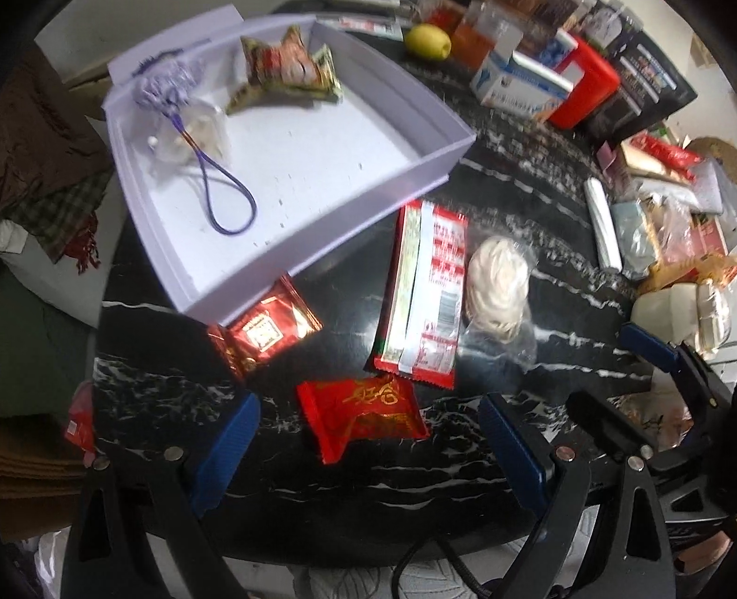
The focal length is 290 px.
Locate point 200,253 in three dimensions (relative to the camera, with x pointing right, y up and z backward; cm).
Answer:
(-11.3, 3.2, -16.8)

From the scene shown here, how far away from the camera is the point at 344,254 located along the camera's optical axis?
0.194m

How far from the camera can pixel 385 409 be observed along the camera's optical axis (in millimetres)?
146

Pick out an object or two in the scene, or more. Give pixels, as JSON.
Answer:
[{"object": "sachet", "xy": [166, 89]}]

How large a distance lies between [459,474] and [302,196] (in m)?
0.234

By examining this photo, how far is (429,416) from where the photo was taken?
0.601 feet

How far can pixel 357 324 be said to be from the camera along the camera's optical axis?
7.31 inches

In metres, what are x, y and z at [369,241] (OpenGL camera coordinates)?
(0.001, 0.041, -0.200)

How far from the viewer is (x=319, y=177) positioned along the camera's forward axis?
0.198 meters

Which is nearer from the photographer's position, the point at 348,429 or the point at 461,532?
the point at 348,429

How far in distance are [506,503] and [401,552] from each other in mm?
101

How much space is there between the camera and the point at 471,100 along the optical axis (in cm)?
27.2

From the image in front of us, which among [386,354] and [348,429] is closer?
[348,429]

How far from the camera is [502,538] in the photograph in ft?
0.570

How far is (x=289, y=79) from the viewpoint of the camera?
171 mm

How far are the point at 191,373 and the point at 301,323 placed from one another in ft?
0.268

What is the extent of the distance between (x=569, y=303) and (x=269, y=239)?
0.903ft
